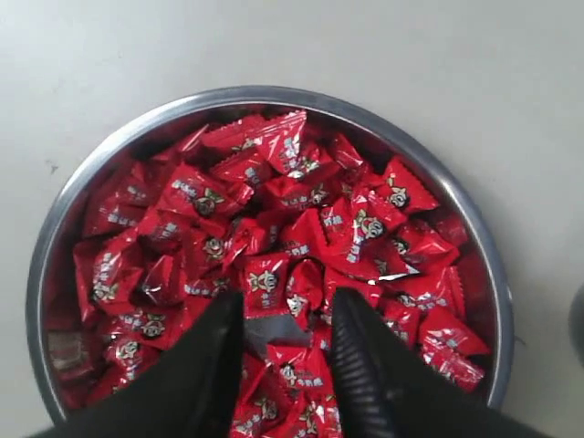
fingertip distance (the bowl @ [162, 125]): 0.130 m
